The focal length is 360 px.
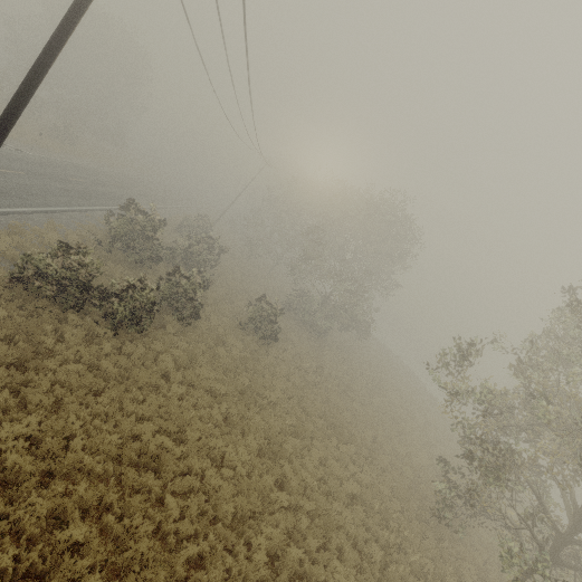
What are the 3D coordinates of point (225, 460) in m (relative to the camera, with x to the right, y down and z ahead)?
(-2.12, 5.51, 12.16)

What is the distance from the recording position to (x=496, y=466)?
1202 cm

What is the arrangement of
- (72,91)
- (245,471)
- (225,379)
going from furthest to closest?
(72,91)
(225,379)
(245,471)

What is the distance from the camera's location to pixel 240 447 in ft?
41.2

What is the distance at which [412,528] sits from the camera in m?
14.9

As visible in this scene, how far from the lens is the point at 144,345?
15.1 m

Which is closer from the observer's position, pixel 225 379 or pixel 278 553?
pixel 278 553

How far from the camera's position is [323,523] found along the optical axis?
476 inches

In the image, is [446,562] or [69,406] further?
[446,562]

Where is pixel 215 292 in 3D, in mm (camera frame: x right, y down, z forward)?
(-5592, 25, 26996)

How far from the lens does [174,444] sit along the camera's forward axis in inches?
465

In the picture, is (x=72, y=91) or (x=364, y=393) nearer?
(x=364, y=393)

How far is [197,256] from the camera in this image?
25.6 meters

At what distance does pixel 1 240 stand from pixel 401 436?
935 inches

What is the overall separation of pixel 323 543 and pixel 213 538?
431 centimetres

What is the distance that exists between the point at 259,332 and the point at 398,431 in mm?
11304

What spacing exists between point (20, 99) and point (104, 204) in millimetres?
23564

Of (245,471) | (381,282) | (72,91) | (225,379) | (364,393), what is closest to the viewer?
(245,471)

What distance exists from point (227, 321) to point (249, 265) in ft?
65.4

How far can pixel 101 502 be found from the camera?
29.1 ft

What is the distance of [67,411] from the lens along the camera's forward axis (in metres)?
10.3
